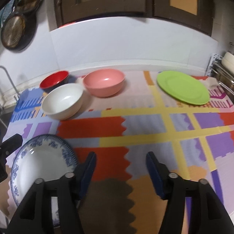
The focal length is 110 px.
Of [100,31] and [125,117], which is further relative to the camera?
[100,31]

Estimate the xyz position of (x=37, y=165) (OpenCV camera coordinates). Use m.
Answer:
(-0.189, 0.108, 0.192)

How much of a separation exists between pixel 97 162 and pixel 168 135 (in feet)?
0.55

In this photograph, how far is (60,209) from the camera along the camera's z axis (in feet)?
0.13

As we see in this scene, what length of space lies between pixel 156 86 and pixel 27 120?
1.541 feet

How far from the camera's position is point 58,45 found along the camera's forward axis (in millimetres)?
323

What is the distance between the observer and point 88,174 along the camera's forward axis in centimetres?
8.2

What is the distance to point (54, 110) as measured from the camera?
0.957 feet

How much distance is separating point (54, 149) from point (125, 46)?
0.41 meters

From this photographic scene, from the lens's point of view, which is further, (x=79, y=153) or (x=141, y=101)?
(x=141, y=101)

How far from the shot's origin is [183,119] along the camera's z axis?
0.852 ft

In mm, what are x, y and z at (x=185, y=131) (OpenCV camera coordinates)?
(167, 34, 234)

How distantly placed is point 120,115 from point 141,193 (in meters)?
0.19

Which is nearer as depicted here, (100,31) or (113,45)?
(100,31)

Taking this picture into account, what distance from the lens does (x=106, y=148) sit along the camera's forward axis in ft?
0.73

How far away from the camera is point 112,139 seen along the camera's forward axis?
0.772 ft

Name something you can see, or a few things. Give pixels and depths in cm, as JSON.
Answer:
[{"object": "white bowl", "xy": [63, 101], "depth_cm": 31.3}, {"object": "red bowl", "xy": [54, 80], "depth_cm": 37.5}, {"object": "green plate", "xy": [182, 87], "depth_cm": 35.5}, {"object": "pink bowl", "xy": [104, 82], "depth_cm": 35.9}]

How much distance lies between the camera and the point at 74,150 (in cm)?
21.9
